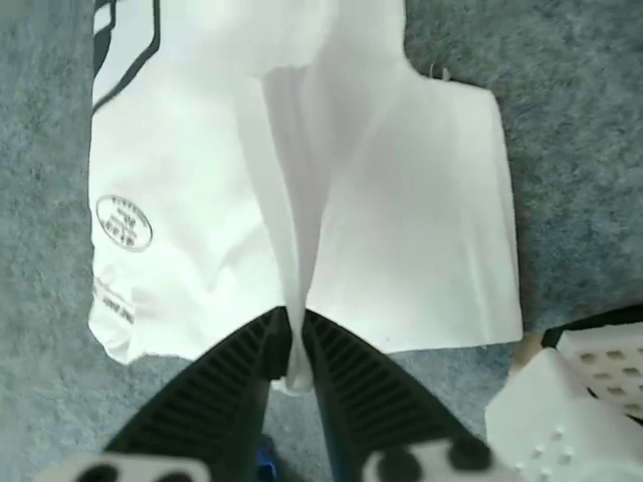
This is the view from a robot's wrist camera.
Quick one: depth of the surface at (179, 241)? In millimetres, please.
221 mm
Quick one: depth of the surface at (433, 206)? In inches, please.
8.0 in
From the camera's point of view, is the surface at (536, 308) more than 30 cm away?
nope
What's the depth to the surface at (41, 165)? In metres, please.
0.267 m
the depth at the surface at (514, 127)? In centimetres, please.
19.1 cm
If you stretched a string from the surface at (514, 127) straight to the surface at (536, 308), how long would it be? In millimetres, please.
80 mm
